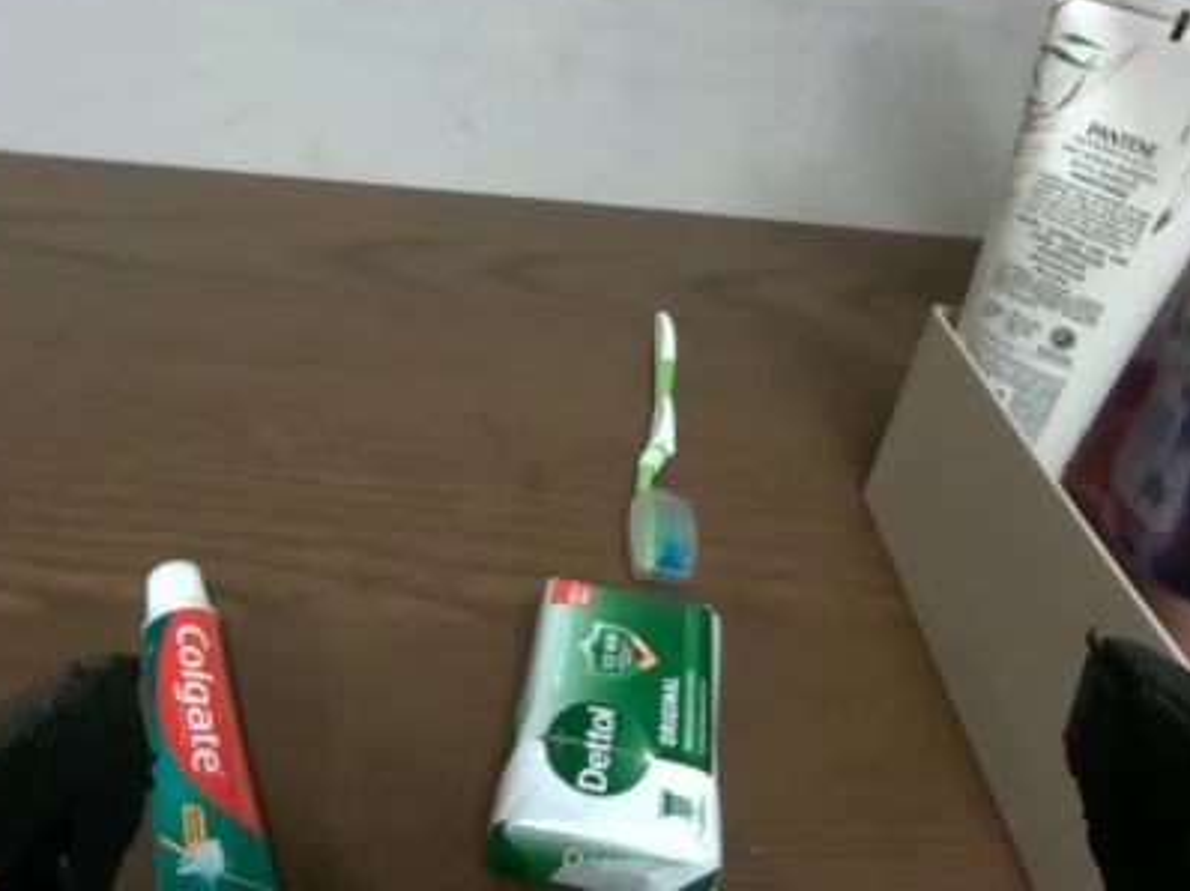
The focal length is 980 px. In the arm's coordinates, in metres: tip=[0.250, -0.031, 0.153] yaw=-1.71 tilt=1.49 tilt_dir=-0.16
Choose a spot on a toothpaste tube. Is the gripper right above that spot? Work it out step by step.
Toothpaste tube: at (207, 811)
Spot straight below the gripper: below the image
Offset right in the image ≈ -0.068 m
Offset up in the image ≈ 0.079 m
Image right, in the arm's axes = (cos(yaw), sin(yaw)) = (cos(-1.71), sin(-1.71)) = (-0.139, -0.990)
Image up, in the arm's axes = (-sin(yaw), cos(yaw)) = (0.990, -0.139)
Move = offset right × image right + offset up × image up = -0.068 × (-0.139, -0.990) + 0.079 × (0.990, -0.139) = (0.088, 0.056) m
Goal = tip + move = (0.250, -0.031) + (0.088, 0.056) = (0.338, 0.025) m
Length of the move = √(0.088² + 0.056²) = 0.104 m
Lined up (within 0.02 m)? 0.104 ≥ 0.02, so no
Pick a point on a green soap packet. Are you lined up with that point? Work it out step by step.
Green soap packet: at (605, 820)
Spot straight below the gripper: below the image
Offset right in the image ≈ 0.028 m
Offset up in the image ≈ 0.080 m
Image right, in the arm's axes = (cos(yaw), sin(yaw)) = (cos(-1.71), sin(-1.71)) = (-0.139, -0.990)
Image up, in the arm's axes = (-sin(yaw), cos(yaw)) = (0.990, -0.139)
Move = offset right × image right + offset up × image up = 0.028 × (-0.139, -0.990) + 0.080 × (0.990, -0.139) = (0.075, -0.039) m
Goal = tip + move = (0.250, -0.031) + (0.075, -0.039) = (0.325, -0.070) m
Length of the move = √(0.075² + (-0.039)²) = 0.085 m
Lined up (within 0.02 m)? 0.085 ≥ 0.02, so no
